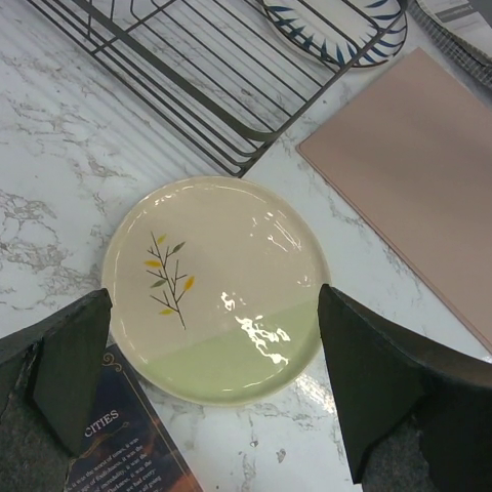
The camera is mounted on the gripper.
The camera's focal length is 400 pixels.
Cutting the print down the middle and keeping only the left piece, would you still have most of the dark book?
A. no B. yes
B.
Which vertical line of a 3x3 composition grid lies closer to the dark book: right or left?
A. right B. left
B.
